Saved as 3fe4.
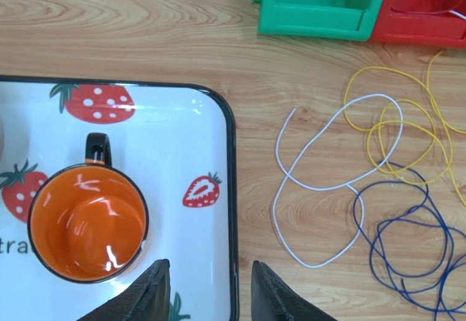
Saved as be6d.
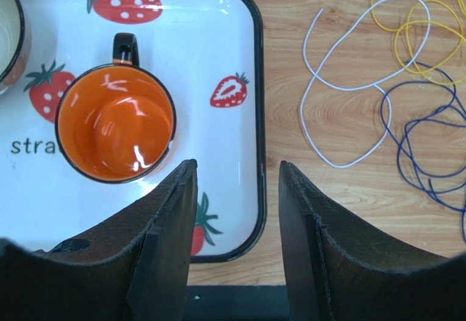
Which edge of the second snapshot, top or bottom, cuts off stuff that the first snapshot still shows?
top

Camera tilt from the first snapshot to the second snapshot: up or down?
down

